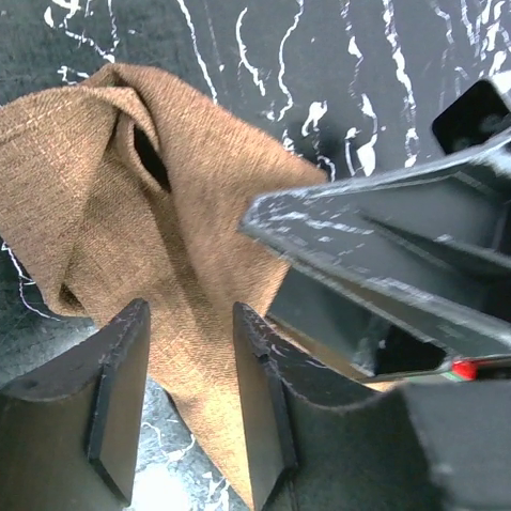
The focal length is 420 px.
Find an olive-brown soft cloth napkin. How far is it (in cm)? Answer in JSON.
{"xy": [108, 230], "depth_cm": 16.1}
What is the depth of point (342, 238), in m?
0.12
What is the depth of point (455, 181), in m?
0.14
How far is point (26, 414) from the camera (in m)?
0.04
